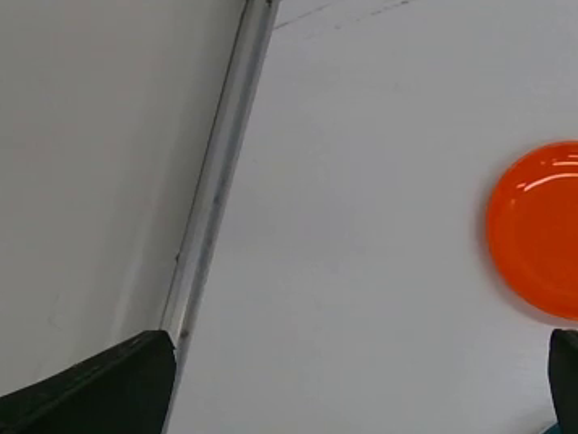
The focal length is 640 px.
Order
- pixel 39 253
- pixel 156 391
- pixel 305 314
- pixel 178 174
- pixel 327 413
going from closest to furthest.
pixel 156 391 → pixel 39 253 → pixel 327 413 → pixel 305 314 → pixel 178 174

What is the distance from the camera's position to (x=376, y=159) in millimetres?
544

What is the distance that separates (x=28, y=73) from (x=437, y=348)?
327mm

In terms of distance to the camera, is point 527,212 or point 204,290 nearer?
point 527,212

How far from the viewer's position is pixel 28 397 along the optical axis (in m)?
0.106

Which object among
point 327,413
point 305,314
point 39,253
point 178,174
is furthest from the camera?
point 178,174

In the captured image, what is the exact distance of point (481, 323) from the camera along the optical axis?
0.474 m

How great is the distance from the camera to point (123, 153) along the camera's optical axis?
494 millimetres

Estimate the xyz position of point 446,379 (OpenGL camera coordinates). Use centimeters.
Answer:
(11.9, -12.4, -46.3)

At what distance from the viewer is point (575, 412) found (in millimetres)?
116

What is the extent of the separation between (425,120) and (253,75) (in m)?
0.169

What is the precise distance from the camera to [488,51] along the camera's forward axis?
1.848 feet

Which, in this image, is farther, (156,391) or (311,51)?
(311,51)

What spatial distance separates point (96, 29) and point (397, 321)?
293 millimetres

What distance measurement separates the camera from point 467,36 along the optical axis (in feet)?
1.881

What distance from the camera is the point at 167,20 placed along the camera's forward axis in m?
0.534

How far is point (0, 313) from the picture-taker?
1.254 ft

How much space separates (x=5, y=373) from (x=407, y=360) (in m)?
0.270

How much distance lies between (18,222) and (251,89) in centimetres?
27.5

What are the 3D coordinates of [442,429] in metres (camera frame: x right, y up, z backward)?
(0.114, -0.158, -0.450)

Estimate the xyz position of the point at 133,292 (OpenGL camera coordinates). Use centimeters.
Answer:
(-12.1, -6.1, -51.9)

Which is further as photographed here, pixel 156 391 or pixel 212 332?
pixel 212 332

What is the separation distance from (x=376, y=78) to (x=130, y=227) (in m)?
0.248
